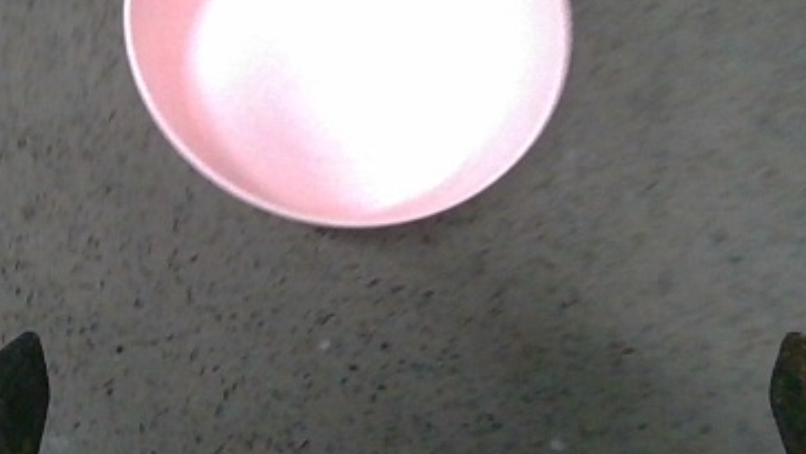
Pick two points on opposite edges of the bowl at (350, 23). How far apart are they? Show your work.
Actual span ~ 12.3 cm
Opposite edges: (125, 24), (570, 24)
Span in the image = 570 - 125 = 445 px
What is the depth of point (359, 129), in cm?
27.7
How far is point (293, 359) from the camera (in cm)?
25.5
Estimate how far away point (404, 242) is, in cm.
27.0
